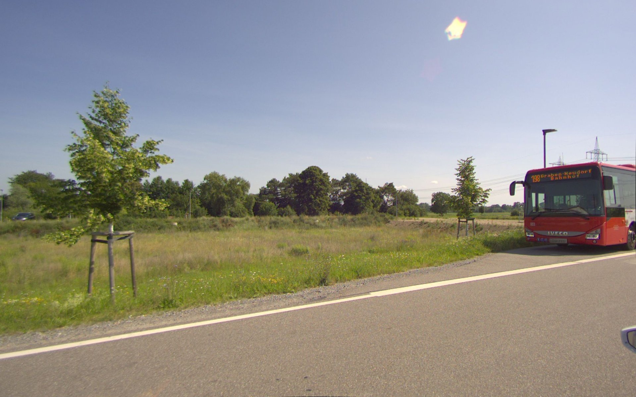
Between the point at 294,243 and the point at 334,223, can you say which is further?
the point at 334,223

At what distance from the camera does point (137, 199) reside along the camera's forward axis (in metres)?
6.01

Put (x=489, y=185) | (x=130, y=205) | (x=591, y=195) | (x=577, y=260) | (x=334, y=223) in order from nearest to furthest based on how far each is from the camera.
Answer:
1. (x=130, y=205)
2. (x=577, y=260)
3. (x=591, y=195)
4. (x=489, y=185)
5. (x=334, y=223)

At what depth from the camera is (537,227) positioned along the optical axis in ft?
39.9

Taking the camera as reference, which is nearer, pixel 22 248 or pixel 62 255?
pixel 62 255

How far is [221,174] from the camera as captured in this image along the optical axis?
2859 inches

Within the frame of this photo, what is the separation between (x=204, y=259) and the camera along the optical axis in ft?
68.1

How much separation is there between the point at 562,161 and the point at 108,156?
43.6ft

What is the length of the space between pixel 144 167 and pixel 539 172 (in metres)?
13.0

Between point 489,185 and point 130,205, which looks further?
point 489,185

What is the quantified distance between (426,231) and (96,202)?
132 feet

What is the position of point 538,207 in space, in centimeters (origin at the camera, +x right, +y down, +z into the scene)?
(809, 25, 1212)

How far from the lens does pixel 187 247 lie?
84.1 feet

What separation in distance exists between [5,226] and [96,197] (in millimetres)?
45087

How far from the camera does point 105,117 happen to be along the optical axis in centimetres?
623

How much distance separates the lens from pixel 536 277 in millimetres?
6510

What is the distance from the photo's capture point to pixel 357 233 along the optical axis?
135 feet

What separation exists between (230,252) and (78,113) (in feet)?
59.7

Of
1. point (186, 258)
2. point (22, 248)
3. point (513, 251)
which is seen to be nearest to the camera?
point (513, 251)

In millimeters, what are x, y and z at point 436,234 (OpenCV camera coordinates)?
(14726, 4015, 41246)

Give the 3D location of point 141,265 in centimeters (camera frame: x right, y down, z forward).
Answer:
(-1087, 375, 1980)

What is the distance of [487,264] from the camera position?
313 inches

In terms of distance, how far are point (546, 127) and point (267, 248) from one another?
19037mm
